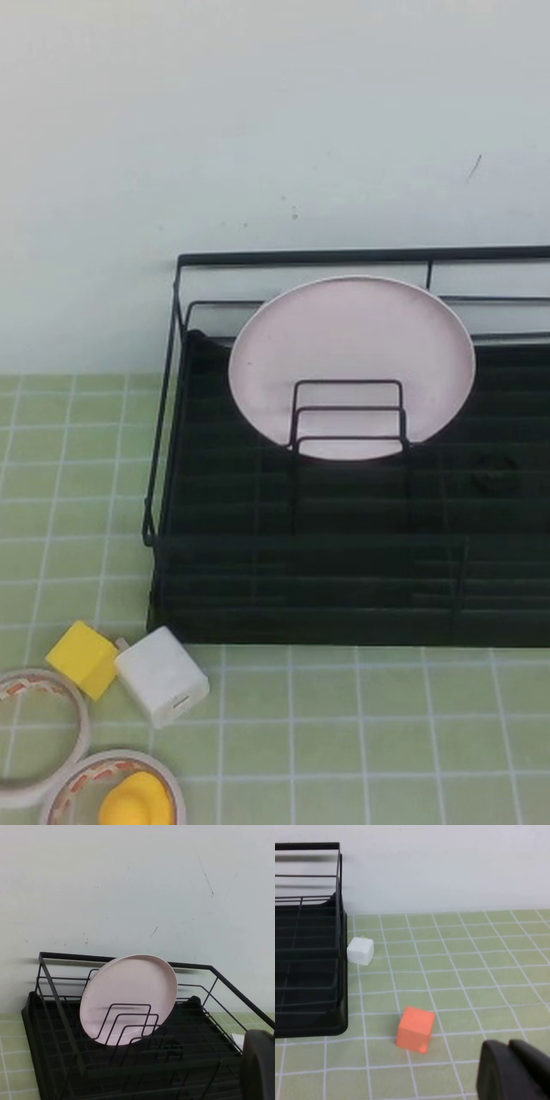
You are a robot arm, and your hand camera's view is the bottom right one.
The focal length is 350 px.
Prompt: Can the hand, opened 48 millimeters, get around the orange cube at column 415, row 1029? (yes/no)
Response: yes

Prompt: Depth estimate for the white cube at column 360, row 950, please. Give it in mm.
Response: It's roughly 506 millimeters from the lens.

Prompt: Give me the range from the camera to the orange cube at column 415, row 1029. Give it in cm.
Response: I'd say 38.5 centimeters.

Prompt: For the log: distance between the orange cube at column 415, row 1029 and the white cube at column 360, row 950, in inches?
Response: I'd say 6.5 inches.

